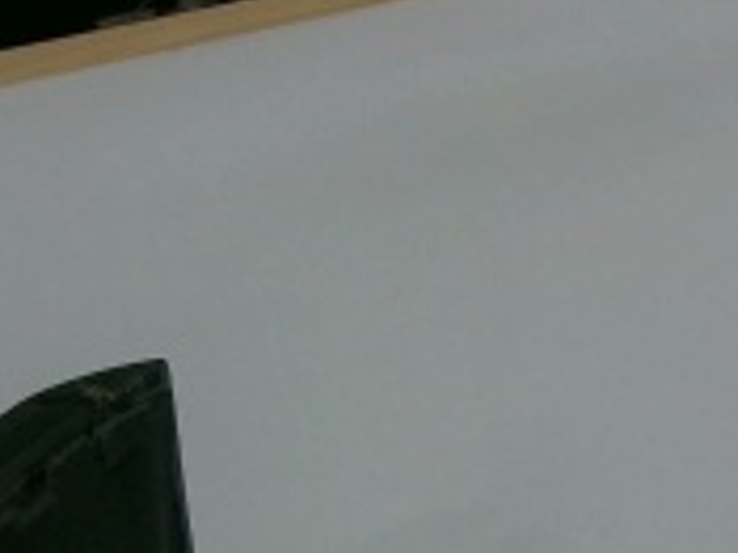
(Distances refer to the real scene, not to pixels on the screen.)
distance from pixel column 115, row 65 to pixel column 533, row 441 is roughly 10.7 in
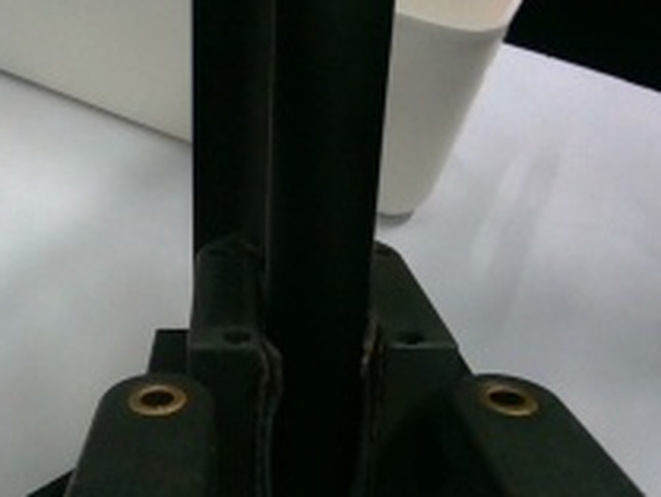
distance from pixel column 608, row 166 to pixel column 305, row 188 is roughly 13.9 in
